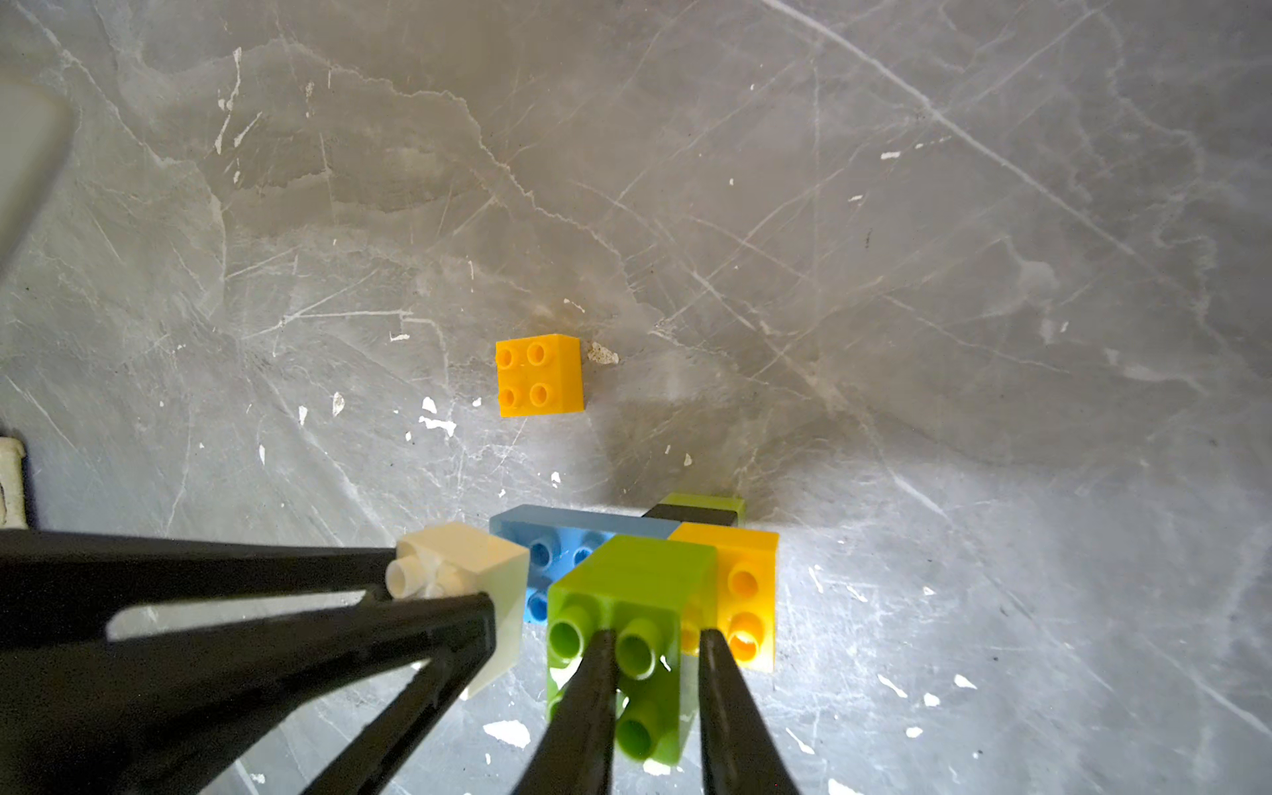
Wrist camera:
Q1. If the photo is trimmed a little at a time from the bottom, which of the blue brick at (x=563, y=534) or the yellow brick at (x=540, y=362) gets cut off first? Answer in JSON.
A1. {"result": "the blue brick"}

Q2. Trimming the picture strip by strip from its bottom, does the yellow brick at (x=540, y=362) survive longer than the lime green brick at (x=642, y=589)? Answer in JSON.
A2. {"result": "yes"}

